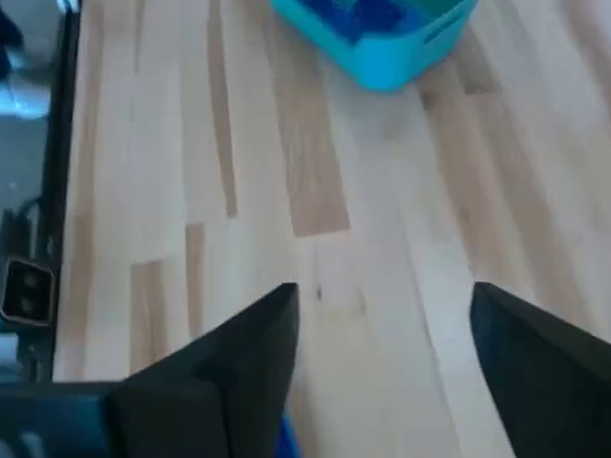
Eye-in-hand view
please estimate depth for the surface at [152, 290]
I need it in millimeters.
About 336 mm
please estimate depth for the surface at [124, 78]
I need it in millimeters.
About 421 mm
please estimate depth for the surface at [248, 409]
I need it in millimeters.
About 70 mm
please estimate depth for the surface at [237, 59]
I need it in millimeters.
About 420 mm
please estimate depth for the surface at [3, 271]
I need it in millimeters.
About 292 mm
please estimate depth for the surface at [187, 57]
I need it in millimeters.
About 425 mm
